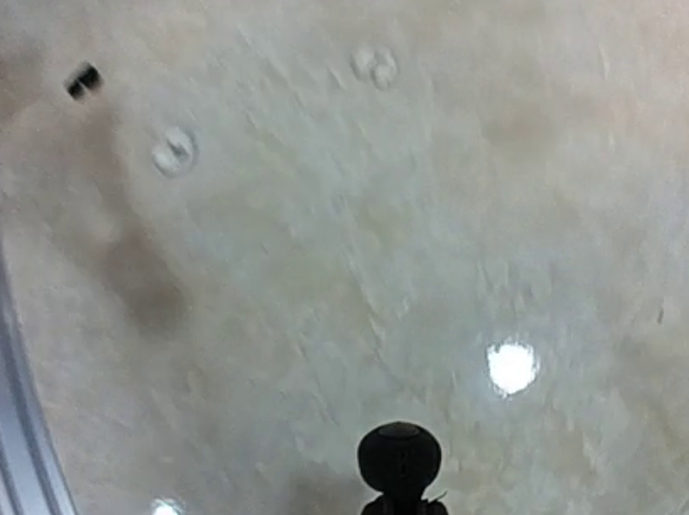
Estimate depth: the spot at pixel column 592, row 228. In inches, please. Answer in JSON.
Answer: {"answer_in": 12.1}
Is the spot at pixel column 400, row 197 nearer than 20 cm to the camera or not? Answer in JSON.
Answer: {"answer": false}
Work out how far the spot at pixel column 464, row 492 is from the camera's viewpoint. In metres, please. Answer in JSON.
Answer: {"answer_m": 0.275}
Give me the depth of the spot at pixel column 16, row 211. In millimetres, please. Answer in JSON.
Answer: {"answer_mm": 370}
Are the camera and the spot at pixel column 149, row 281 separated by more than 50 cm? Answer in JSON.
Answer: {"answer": false}
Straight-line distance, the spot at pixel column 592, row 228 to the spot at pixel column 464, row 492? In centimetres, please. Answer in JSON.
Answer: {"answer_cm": 16.3}
